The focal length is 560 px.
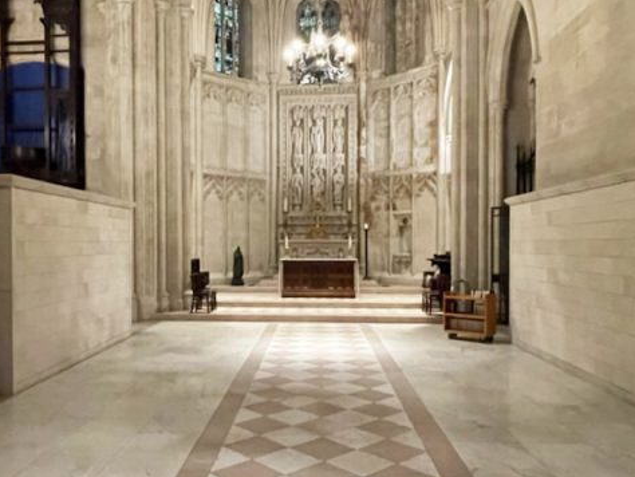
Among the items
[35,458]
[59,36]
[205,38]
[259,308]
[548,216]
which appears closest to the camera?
[35,458]

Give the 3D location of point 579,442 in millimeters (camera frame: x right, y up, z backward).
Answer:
(1892, -1505, -4257)

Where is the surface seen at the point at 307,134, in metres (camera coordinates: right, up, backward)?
(-0.46, 3.56, -19.67)

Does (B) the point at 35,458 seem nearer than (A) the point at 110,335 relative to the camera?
Yes

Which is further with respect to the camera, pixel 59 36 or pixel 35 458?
pixel 59 36

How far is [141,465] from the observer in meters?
3.55

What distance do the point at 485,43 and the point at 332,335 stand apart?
22.1 ft

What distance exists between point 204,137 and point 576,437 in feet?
51.4

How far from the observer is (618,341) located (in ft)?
18.7

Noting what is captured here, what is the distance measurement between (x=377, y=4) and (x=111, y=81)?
1195 centimetres

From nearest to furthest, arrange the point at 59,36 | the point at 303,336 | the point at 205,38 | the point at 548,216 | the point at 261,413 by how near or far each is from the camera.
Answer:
the point at 261,413, the point at 548,216, the point at 303,336, the point at 59,36, the point at 205,38

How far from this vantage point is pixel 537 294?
768 cm

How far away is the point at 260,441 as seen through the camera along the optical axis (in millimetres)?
4110

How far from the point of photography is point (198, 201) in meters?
17.2

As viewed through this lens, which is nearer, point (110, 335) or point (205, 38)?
point (110, 335)

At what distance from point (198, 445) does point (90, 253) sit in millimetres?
3729

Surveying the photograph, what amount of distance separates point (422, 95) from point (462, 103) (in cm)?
677

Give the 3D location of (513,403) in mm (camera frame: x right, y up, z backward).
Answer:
(1758, -1519, -5261)

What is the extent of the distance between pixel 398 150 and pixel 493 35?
7703 millimetres

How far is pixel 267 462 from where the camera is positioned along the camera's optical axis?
3.69 meters

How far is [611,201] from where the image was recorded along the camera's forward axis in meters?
5.87

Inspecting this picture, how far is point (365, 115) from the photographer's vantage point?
1941cm

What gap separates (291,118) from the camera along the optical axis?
64.6ft
